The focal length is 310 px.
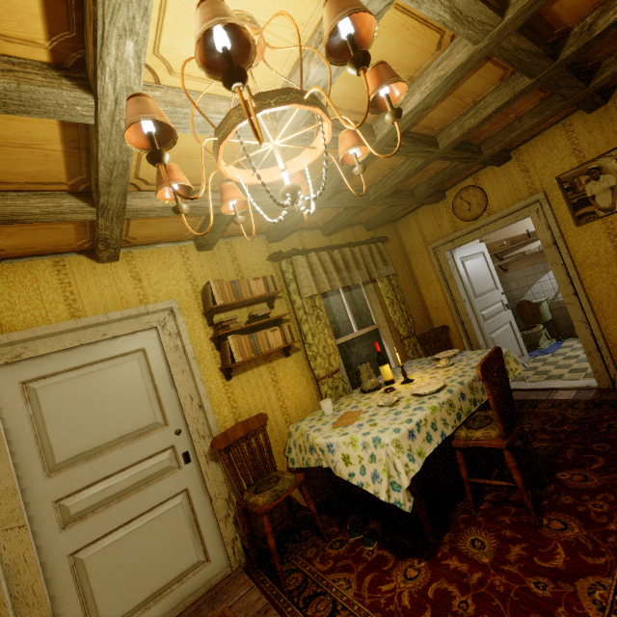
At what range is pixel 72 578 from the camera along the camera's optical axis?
2.10 m

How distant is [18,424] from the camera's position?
7.00ft

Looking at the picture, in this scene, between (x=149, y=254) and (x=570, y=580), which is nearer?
(x=570, y=580)

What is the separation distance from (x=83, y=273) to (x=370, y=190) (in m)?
2.82

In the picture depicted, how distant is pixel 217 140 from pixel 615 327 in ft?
14.0

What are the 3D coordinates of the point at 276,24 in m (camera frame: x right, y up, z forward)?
(-0.13, 1.16, 1.26)

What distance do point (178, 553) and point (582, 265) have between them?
4.77 m

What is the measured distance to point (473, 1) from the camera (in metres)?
1.34

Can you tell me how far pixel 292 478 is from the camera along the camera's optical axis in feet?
8.21

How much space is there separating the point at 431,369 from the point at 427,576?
5.84 feet

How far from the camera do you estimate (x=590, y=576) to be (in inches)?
63.4

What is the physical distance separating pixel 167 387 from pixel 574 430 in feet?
12.3

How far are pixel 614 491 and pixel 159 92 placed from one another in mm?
3540

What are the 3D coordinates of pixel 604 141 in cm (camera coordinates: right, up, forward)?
(290, 164, 302)

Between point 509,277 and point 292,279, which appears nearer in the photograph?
point 292,279

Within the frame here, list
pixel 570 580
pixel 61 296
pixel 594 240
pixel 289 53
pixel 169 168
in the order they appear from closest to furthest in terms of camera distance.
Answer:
1. pixel 169 168
2. pixel 289 53
3. pixel 570 580
4. pixel 61 296
5. pixel 594 240

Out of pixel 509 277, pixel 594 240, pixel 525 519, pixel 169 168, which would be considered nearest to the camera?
pixel 169 168

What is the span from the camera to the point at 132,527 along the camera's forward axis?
2338mm

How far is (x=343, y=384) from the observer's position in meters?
3.47

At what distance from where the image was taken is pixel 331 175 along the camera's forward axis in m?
2.59

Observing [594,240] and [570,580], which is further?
[594,240]

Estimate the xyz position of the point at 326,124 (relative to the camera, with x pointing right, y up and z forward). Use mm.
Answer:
(70, 717, 1205)

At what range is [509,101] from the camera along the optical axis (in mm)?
2270
